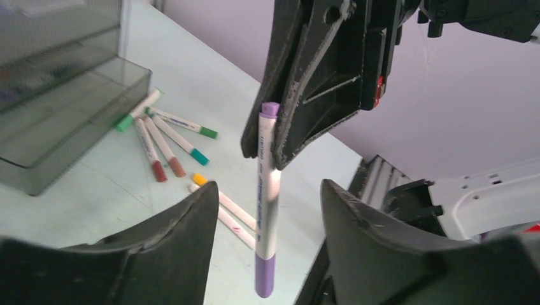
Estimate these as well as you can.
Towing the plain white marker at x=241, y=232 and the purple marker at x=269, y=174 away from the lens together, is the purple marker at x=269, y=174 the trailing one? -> yes
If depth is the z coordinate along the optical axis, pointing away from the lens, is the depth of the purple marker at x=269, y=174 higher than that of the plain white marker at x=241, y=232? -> no
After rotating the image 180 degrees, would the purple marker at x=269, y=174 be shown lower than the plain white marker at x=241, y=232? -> yes
